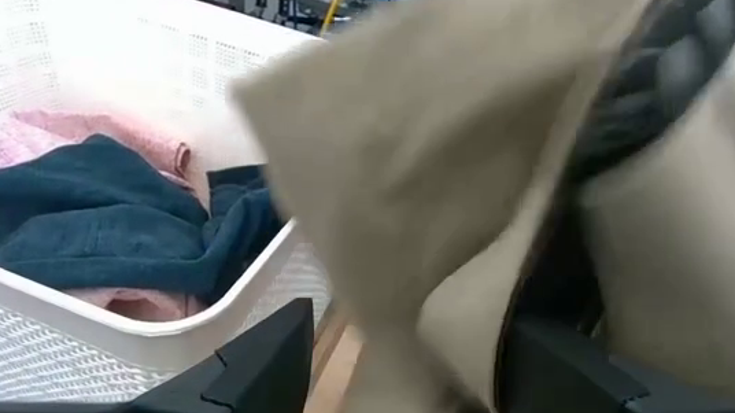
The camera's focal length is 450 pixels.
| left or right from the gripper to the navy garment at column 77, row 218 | left |
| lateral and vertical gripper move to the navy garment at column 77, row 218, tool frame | 7.5 inches to the left and 1.0 inches down |
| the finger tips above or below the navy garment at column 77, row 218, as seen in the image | below |
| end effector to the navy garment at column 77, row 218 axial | 6.7 inches |
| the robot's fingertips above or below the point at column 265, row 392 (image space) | above |
